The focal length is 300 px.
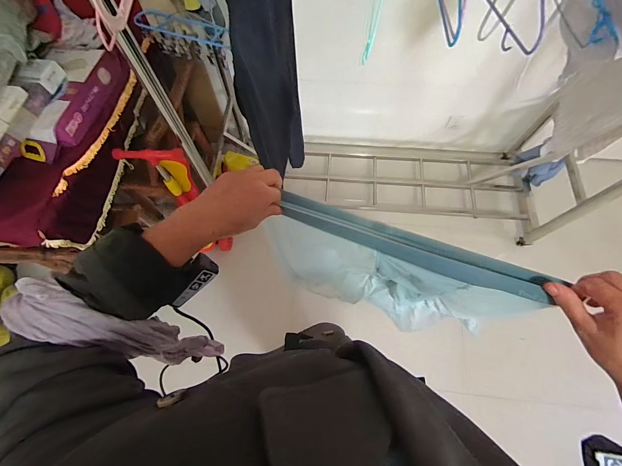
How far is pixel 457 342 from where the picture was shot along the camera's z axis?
1.405m

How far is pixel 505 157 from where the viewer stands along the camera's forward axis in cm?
169.6

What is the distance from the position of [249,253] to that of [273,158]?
874 mm

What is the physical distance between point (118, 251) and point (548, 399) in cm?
177.8

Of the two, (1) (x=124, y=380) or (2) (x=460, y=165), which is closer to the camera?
(1) (x=124, y=380)

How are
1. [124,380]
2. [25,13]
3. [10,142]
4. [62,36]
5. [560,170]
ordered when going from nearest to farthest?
[124,380] < [10,142] < [25,13] < [62,36] < [560,170]

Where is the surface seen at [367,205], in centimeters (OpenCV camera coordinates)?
(30.0, -14.8, 159.3)

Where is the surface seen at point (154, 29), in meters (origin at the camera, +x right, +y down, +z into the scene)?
(-0.559, -0.726, 1.048)

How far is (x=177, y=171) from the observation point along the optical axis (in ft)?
3.797

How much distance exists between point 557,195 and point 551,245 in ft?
0.818

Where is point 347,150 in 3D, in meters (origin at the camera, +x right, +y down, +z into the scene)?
(0.205, -0.474, 1.718)

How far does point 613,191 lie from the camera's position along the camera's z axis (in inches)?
44.26

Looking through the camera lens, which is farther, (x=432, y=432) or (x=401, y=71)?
(x=401, y=71)

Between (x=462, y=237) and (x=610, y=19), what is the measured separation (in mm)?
1183

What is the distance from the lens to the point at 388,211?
158.6 cm

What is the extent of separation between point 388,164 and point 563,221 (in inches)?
32.98

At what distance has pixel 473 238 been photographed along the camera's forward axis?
60.56 inches

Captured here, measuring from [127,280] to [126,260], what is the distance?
0.76 inches

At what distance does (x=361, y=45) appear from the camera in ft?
4.377

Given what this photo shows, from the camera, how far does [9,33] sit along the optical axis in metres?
0.795

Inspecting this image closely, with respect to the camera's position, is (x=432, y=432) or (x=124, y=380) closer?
(x=432, y=432)

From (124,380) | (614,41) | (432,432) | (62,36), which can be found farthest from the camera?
(62,36)

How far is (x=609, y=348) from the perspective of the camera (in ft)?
1.005
